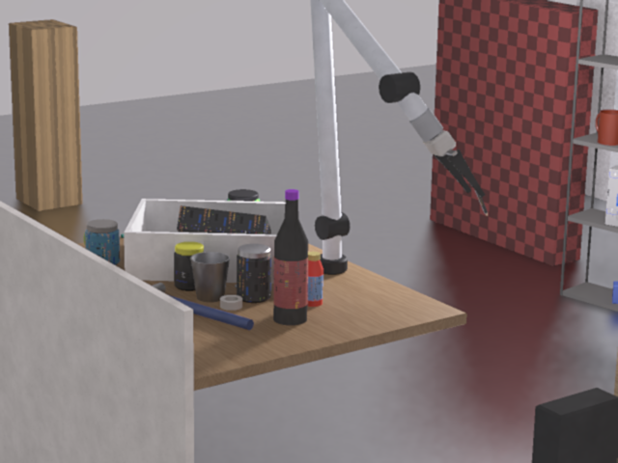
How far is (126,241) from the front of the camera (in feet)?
11.648

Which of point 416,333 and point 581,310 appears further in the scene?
point 581,310

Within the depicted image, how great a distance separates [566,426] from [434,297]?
9.896 feet

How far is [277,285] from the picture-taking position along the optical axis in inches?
129.18

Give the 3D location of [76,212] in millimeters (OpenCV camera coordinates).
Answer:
(-990, -80, 6304)

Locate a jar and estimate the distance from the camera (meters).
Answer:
(254,273), 3.405 meters

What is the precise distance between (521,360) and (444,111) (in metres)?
1.611

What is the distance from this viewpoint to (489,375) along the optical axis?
4633mm

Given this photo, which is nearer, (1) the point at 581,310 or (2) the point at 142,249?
(2) the point at 142,249

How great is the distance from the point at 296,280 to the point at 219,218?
0.431m

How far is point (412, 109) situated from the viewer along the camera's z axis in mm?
3105

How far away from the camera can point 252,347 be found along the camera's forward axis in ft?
10.373

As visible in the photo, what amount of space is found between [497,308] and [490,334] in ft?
0.877

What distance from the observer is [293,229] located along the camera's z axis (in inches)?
127.75

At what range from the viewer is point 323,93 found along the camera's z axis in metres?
3.555

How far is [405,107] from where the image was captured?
3108 mm

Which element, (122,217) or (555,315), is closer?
(555,315)

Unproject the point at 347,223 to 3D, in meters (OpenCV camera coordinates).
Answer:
(0.094, -0.020, 3.629)
